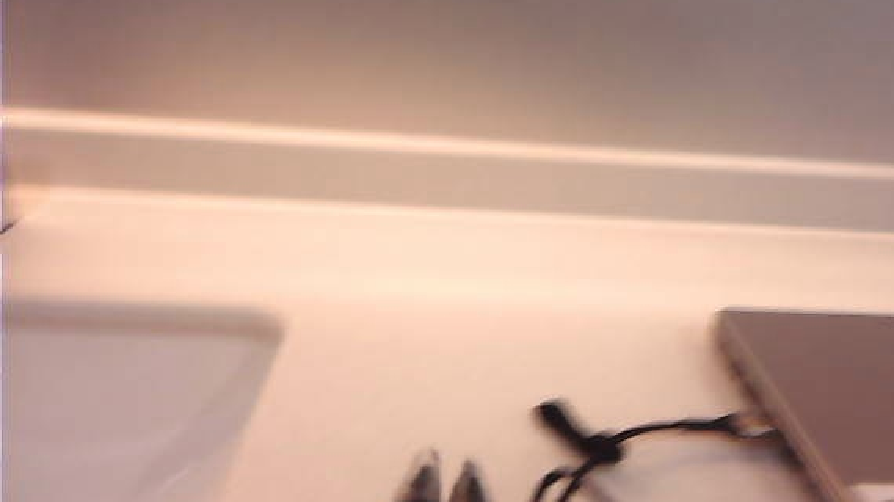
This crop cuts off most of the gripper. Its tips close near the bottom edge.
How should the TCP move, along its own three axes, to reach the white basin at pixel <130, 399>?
Left 16.1 cm; down 14.7 cm; forward 16.7 cm
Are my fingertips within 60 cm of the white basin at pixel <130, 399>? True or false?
True
